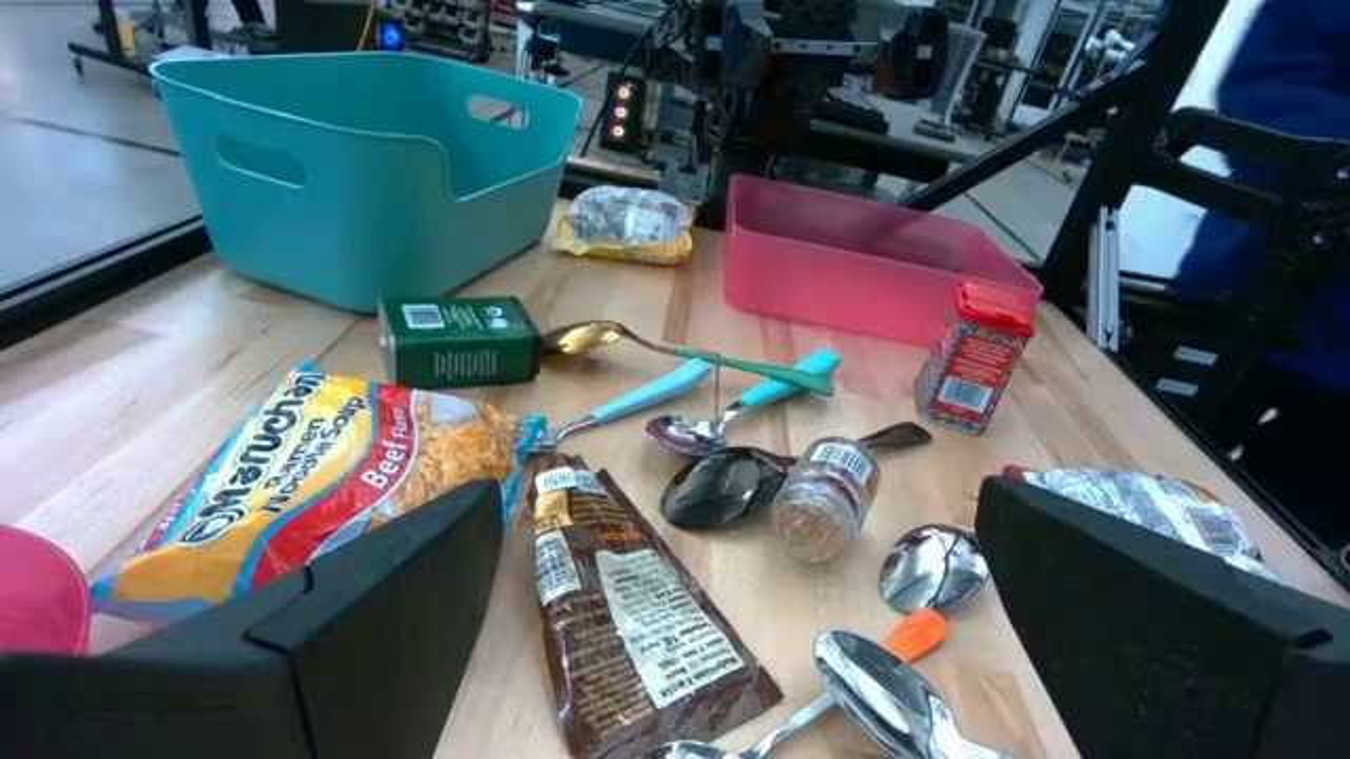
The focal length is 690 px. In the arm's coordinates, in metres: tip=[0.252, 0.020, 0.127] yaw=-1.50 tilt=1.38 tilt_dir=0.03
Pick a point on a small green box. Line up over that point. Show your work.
Small green box: pixel (458, 340)
Going straight down, the gripper lands: below the picture
Error right in the picture ≈ -0.111 m
Error up in the picture ≈ 0.246 m
Picture right, in the arm's axes = (cos(yaw), sin(yaw)) = (cos(-1.50), sin(-1.50)) = (0.071, -0.997)
Picture up, in the arm's axes = (-sin(yaw), cos(yaw)) = (0.997, 0.071)
Move = error right * picture right + error up * picture up = -0.111 * (0.071, -0.997) + 0.246 * (0.997, 0.071) = (0.237, 0.128) m
New position = tip + move = (0.252, 0.020) + (0.237, 0.128) = (0.489, 0.148) m
Distance to move = sqrt(0.237^2 + 0.128^2) = 0.269 m
Already lined up (within 0.02 m)? 0.269 >= 0.02, so no
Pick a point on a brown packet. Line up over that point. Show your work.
Brown packet: pixel (631, 618)
Going straight down, the gripper lands: below the picture
Error right in the picture ≈ -0.005 m
Error up in the picture ≈ 0.092 m
Picture right, in the arm's axes = (cos(yaw), sin(yaw)) = (cos(-1.50), sin(-1.50)) = (0.071, -0.997)
Picture up, in the arm's axes = (-sin(yaw), cos(yaw)) = (0.997, 0.071)
Move = error right * picture right + error up * picture up = -0.005 * (0.071, -0.997) + 0.092 * (0.997, 0.071) = (0.091, 0.012) m
New position = tip + move = (0.252, 0.020) + (0.091, 0.012) = (0.343, 0.032) m
Distance to move = sqrt(0.091^2 + 0.012^2) = 0.092 m
Already lined up (within 0.02 m)? 0.092 >= 0.02, so no
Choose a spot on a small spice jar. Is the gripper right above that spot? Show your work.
Small spice jar: pixel (813, 500)
Going straight down, the gripper lands: below the picture
Error right in the picture ≈ 0.070 m
Error up in the picture ≈ 0.149 m
Picture right, in the arm's axes = (cos(yaw), sin(yaw)) = (cos(-1.50), sin(-1.50)) = (0.071, -0.997)
Picture up, in the arm's axes = (-sin(yaw), cos(yaw)) = (0.997, 0.071)
Move = error right * picture right + error up * picture up = 0.070 * (0.071, -0.997) + 0.149 * (0.997, 0.071) = (0.154, -0.059) m
New position = tip + move = (0.252, 0.020) + (0.154, -0.059) = (0.406, -0.039) m
Distance to move = sqrt(0.154^2 + (-0.059)^2) = 0.165 m
Lined up (within 0.02 m)? 0.165 >= 0.02, so no
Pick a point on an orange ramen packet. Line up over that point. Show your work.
Orange ramen packet: pixel (317, 483)
Going straight down, the gripper lands: below the picture
Error right in the picture ≈ -0.124 m
Error up in the picture ≈ 0.107 m
Picture right, in the arm's axes = (cos(yaw), sin(yaw)) = (cos(-1.50), sin(-1.50)) = (0.071, -0.997)
Picture up, in the arm's axes = (-sin(yaw), cos(yaw)) = (0.997, 0.071)
Move = error right * picture right + error up * picture up = -0.124 * (0.071, -0.997) + 0.107 * (0.997, 0.071) = (0.098, 0.131) m
New position = tip + move = (0.252, 0.020) + (0.098, 0.131) = (0.350, 0.151) m
Distance to move = sqrt(0.098^2 + 0.131^2) = 0.164 m
Already lined up (within 0.02 m)? 0.164 >= 0.02, so no
